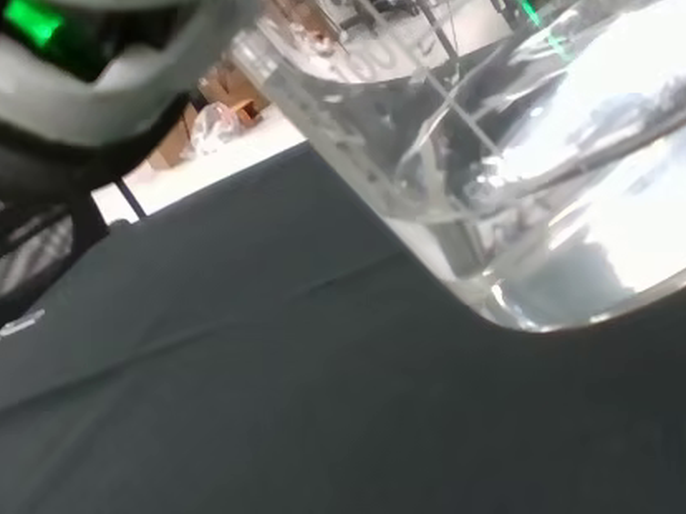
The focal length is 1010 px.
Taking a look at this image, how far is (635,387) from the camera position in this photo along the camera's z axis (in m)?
0.317

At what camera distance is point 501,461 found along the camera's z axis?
319mm

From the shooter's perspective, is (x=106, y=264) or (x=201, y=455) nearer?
(x=201, y=455)

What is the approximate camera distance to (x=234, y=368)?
0.496m

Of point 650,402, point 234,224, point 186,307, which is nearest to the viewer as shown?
point 650,402

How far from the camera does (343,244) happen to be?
1.869 feet

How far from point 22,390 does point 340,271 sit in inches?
9.58

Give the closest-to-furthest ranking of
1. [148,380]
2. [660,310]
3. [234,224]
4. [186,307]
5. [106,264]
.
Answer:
[660,310]
[148,380]
[186,307]
[234,224]
[106,264]

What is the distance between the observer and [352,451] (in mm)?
371

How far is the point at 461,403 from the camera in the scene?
0.361m

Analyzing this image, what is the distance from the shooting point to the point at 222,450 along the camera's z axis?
0.427 m

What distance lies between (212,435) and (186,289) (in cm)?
22.3

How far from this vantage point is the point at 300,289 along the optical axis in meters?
0.546

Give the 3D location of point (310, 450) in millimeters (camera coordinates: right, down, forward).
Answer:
(-12, 75, 388)

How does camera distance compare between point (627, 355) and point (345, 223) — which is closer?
point (627, 355)

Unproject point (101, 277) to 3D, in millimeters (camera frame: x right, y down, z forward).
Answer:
(-190, 16, 800)

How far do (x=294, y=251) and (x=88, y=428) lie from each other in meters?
0.160

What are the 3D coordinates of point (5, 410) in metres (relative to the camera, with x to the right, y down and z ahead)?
(-0.209, 0.096, 0.630)

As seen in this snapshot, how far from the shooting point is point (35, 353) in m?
0.706

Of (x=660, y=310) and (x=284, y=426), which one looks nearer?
(x=660, y=310)

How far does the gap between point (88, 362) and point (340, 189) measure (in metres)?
0.196

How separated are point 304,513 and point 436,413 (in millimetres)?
59

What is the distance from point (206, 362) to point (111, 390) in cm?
7.1
